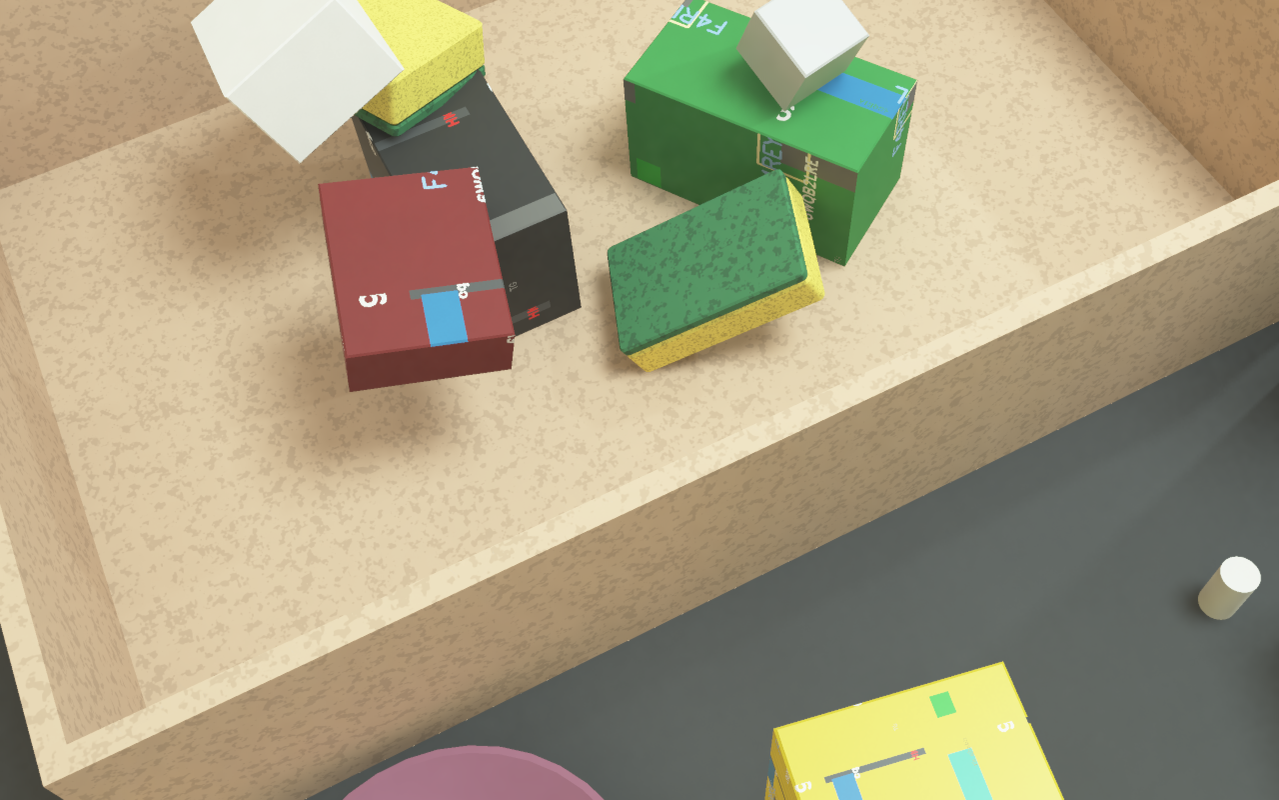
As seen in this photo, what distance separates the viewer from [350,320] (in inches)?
21.33

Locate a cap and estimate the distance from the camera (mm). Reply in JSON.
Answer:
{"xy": [1229, 588], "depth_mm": 556}

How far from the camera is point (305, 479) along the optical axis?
633 millimetres

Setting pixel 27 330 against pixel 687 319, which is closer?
pixel 687 319

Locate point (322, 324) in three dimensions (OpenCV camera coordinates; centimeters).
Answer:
(-16.0, -3.8, 67.9)

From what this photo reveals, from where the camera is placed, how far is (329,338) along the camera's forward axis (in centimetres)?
67.4

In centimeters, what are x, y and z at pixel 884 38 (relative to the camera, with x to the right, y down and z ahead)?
(13.9, -20.4, 76.1)

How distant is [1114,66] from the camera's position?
73.7 centimetres

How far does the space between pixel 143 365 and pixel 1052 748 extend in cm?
46.2

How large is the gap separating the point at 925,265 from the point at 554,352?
192 mm

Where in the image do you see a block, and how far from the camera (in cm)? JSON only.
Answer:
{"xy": [800, 46], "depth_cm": 60.5}

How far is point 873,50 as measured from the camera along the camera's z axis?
2.484 ft

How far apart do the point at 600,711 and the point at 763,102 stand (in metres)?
0.29

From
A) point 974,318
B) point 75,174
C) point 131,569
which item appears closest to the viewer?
point 131,569

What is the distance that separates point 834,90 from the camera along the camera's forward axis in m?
0.65

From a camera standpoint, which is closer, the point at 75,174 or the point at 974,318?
the point at 974,318

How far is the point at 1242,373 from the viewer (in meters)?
0.64

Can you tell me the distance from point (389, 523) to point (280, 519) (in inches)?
2.02

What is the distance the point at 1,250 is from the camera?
0.71 m
